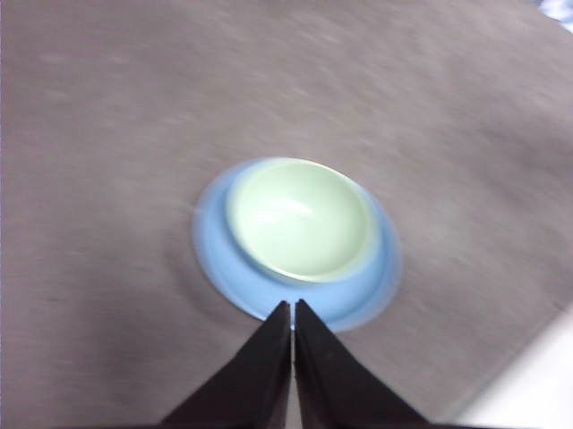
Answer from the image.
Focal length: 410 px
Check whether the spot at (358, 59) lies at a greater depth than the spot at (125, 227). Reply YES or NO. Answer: YES
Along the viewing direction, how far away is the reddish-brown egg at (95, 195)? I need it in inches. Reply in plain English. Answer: I can't spot any reddish-brown egg.
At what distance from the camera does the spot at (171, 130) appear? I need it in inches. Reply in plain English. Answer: Roughly 19.4 inches from the viewpoint.
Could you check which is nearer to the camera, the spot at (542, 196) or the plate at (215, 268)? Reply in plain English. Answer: That would be the plate at (215, 268).
